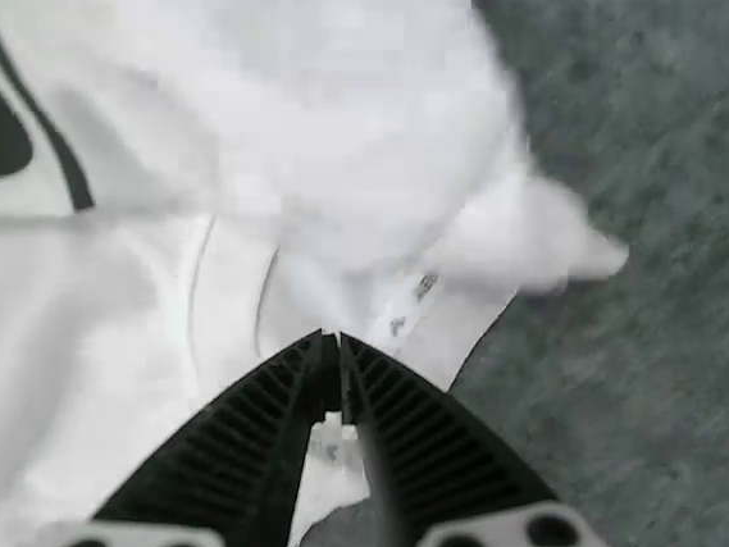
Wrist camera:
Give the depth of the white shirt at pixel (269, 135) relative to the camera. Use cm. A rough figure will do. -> 14
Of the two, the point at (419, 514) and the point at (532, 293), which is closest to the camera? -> point at (419, 514)
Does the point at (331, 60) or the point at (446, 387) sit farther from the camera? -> point at (446, 387)
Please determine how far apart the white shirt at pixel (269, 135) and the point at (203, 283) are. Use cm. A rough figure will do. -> 5
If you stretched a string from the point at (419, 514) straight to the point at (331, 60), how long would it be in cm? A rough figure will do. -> 10
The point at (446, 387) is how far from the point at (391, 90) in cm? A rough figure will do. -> 9
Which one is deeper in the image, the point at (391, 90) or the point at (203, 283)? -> point at (203, 283)
